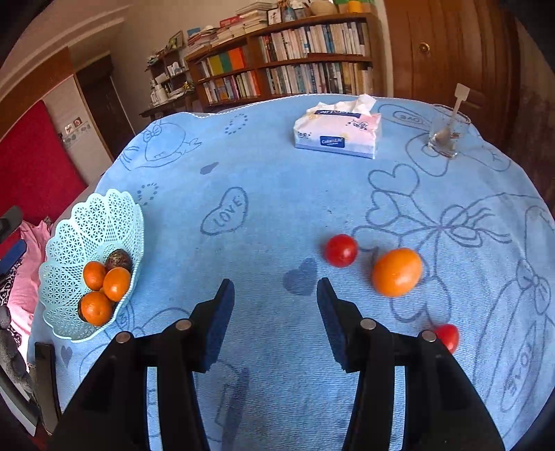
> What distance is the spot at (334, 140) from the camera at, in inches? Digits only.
10.9
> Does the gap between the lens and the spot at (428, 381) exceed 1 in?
Yes
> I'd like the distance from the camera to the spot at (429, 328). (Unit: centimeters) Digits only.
12.4
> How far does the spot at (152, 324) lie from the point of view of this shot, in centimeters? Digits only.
17.3
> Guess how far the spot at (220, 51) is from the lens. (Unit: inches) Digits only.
49.1
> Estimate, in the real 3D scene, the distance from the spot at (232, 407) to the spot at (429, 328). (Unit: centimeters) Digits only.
16.5
